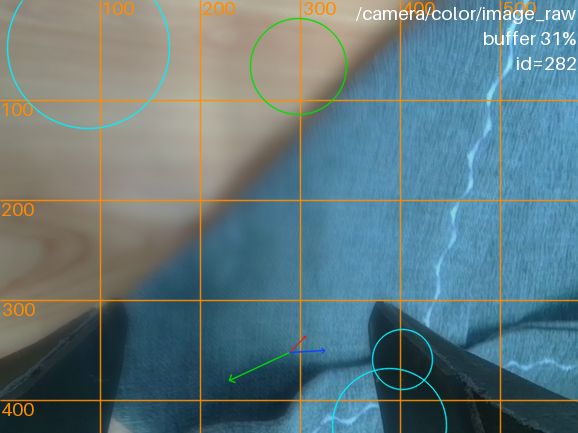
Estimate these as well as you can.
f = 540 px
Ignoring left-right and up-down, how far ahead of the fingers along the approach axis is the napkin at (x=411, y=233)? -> 5.7 cm
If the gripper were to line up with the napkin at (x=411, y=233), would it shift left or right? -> right
